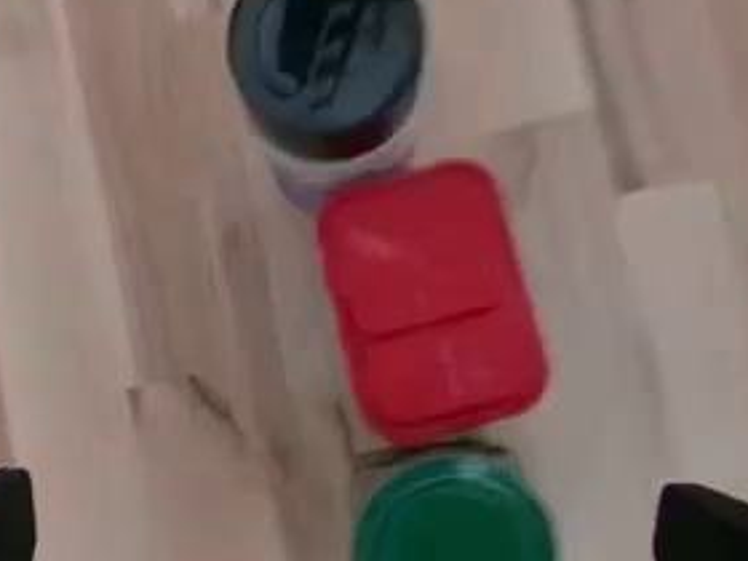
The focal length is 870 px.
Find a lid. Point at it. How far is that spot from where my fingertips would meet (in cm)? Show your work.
Where the fingertips would meet: at (351, 517), depth ≈ 10.9 cm
Lid: at (327, 25), depth ≈ 18.8 cm
Forward = object depth - fingertip depth = 18.8 - 10.9 = 7.9 cm
Right of the fingertips ≈ 0.3 cm
Down from the fingertips ≈ -9.4 cm
Straight-line distance = sqrt(forward^2 + right^2 + down^2) = sqrt(7.9^2 + 0.3^2 + (-9.4)^2) = 12.3 cm
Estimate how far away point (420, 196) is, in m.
0.21
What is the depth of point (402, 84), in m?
0.19
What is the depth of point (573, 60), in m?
0.29
